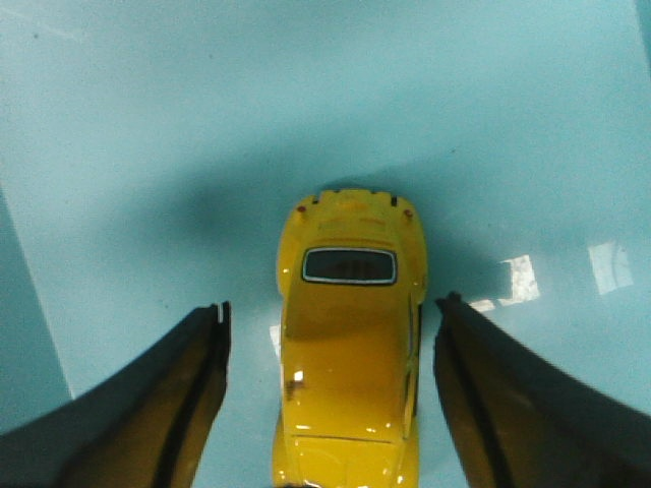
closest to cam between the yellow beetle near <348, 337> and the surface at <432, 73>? The nearer one is the yellow beetle near <348, 337>.
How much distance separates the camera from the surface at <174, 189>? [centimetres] 17.6 centimetres or so.
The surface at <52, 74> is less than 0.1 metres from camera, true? nope
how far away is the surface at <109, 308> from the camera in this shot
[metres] I'd estimate 0.182 metres.
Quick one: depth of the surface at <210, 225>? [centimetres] About 17.6 centimetres from the camera.
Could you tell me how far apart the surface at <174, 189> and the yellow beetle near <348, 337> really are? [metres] It comes to 0.085 metres.
